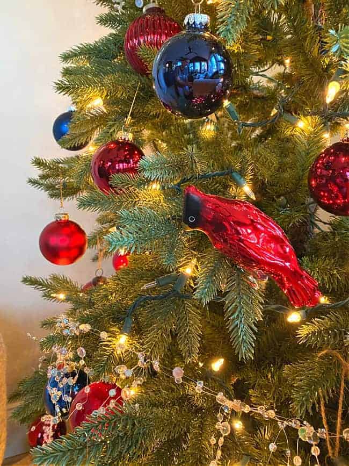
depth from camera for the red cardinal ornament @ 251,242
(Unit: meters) 0.488
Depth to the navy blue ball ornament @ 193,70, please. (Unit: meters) 0.495
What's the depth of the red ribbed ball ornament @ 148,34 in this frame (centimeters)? 65.0
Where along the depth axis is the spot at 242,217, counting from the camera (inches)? 19.3
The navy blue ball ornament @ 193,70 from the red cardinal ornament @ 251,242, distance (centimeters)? 14.6
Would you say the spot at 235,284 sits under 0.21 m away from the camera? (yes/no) no
